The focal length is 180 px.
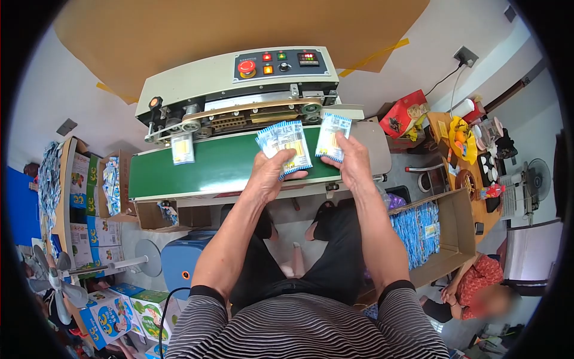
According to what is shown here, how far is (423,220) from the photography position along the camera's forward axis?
72.1cm

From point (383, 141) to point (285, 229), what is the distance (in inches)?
29.79

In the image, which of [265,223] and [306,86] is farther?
[265,223]

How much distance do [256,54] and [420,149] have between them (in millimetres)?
1358

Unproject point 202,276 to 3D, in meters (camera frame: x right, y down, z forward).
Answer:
(-0.162, 0.189, 0.278)

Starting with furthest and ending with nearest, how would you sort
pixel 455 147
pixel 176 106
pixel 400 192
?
1. pixel 400 192
2. pixel 455 147
3. pixel 176 106

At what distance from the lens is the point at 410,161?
1164 millimetres

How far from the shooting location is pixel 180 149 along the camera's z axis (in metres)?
0.417

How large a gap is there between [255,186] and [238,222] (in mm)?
74

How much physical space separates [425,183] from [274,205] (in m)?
1.263

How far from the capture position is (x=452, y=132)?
579 millimetres

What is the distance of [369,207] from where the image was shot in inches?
13.34

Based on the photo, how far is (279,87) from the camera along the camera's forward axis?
0.383 meters

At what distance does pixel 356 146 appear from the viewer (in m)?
0.374

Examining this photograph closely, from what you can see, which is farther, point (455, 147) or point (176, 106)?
point (455, 147)

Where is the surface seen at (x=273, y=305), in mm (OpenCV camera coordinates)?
(-32, 273, 315)

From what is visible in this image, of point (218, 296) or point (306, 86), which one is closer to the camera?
point (218, 296)

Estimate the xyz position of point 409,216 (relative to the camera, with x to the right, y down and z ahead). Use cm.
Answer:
(54.7, 18.4, 68.7)

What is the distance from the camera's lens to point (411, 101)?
2.641 feet

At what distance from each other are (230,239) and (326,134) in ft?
0.973

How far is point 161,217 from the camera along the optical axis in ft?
2.649

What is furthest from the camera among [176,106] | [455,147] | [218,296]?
[455,147]

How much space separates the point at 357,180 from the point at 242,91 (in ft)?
1.046
